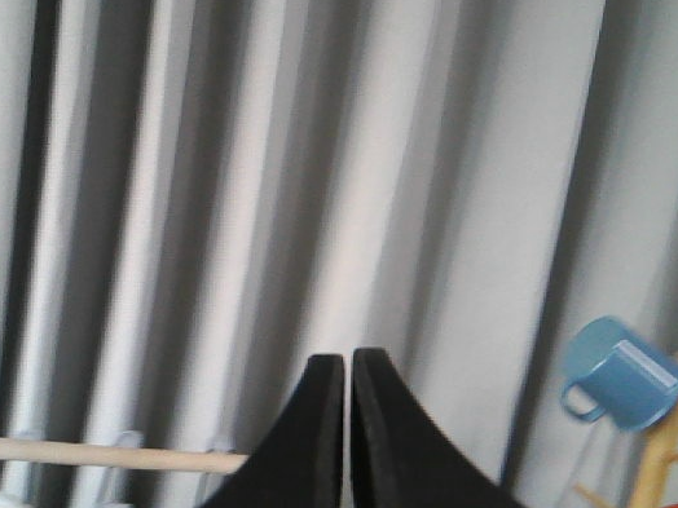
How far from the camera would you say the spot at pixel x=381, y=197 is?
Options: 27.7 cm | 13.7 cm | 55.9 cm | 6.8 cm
55.9 cm
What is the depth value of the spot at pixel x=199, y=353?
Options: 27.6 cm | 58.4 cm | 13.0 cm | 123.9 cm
58.4 cm
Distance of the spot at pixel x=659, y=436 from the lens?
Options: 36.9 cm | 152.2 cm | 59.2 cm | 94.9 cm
59.2 cm
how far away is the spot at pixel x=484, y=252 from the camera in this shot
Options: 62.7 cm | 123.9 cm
62.7 cm
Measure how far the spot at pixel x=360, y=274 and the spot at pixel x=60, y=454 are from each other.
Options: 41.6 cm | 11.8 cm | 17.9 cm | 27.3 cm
27.3 cm
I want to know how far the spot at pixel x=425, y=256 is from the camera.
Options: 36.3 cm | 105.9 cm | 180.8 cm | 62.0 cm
62.0 cm
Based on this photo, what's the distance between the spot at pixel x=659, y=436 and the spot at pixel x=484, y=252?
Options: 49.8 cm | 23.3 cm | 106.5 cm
23.3 cm
